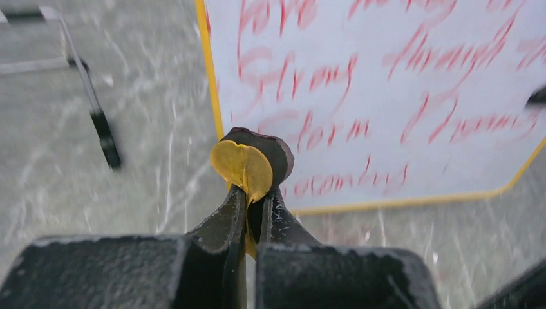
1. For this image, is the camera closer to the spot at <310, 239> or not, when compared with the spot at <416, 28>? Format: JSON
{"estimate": true}
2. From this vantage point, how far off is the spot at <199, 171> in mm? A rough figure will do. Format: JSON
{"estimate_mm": 343}
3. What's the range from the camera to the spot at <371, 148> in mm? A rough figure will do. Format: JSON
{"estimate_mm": 282}
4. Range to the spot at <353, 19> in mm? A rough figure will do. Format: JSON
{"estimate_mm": 202}
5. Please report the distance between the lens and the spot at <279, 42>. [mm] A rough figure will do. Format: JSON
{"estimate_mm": 207}
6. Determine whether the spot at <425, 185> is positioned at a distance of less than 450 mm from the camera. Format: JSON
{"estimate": true}
